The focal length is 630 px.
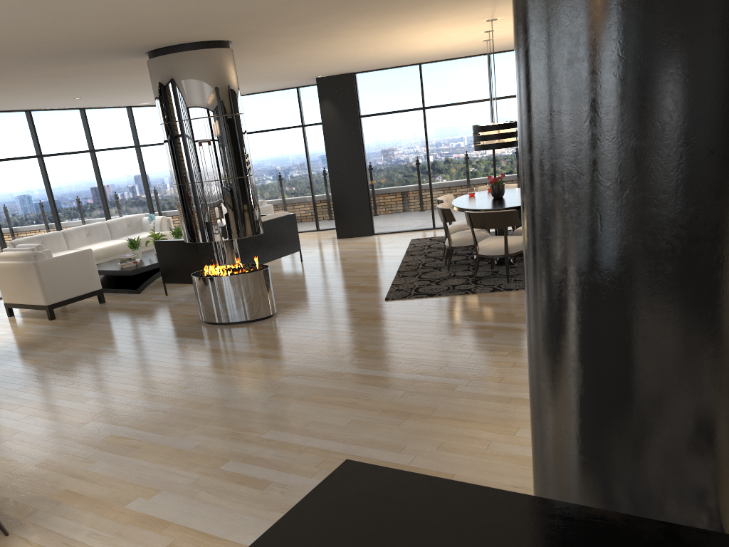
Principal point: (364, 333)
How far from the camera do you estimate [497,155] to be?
34.7 ft

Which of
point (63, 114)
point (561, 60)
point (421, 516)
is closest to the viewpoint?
point (421, 516)

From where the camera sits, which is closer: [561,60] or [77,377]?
[561,60]

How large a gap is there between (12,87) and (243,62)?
2.65 meters

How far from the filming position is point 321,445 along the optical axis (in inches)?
149

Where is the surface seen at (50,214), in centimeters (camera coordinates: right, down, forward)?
(-518, -198, 1038)

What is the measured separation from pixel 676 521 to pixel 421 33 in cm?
632

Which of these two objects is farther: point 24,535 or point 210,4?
point 210,4

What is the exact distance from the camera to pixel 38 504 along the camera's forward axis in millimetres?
3523

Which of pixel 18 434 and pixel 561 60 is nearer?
pixel 561 60

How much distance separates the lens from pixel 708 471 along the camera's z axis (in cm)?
211

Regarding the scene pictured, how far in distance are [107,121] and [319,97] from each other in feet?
12.6

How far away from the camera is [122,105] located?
11.2m

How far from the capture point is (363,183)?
1099cm

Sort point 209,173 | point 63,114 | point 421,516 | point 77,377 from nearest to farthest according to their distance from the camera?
point 421,516 < point 77,377 < point 209,173 < point 63,114

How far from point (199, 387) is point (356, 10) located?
3.39 m

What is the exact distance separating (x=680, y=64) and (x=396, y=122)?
942cm

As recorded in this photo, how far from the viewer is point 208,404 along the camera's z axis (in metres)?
4.62

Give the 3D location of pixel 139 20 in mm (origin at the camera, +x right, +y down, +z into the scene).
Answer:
(-1659, -2307, 4627)

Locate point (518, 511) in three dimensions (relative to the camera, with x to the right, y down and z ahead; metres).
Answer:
(0.28, 0.32, 1.14)

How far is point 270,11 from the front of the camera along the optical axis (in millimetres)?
4874

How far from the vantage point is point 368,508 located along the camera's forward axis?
1.20 m

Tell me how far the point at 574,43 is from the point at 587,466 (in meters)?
1.33
